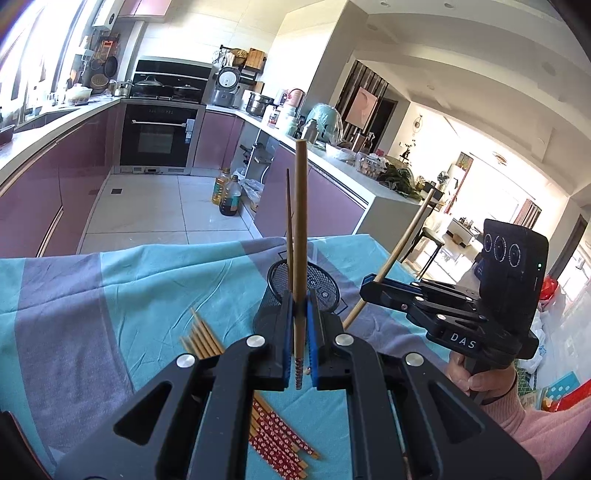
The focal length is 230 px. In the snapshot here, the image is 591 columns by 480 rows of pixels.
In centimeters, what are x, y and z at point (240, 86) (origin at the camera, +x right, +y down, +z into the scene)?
(-65.8, -177.3, 214.2)

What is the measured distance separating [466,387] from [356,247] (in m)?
0.449

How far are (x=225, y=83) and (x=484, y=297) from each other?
2.694 m

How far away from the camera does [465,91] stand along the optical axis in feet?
6.283

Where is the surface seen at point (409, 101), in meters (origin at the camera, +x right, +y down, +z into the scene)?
(2.248, -2.780, 3.561)

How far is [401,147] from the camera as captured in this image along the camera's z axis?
4.108 metres

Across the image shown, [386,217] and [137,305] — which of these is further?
[386,217]

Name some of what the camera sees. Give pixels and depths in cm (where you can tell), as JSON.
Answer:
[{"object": "wooden chopstick", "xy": [300, 237]}, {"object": "black mesh holder", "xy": [321, 284]}, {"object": "oven", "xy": [155, 136], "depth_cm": 170.4}]

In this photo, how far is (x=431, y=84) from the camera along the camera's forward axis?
2429 millimetres

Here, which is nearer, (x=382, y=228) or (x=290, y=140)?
(x=382, y=228)

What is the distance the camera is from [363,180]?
93.7cm

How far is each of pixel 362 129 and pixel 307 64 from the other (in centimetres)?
217.1

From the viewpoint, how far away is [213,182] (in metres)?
2.208

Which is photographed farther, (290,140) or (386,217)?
(290,140)

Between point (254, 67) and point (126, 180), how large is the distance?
6.202 feet

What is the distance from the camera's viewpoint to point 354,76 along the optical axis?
2779 mm

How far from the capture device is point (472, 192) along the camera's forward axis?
4253 mm

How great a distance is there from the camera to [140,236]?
1.238 meters
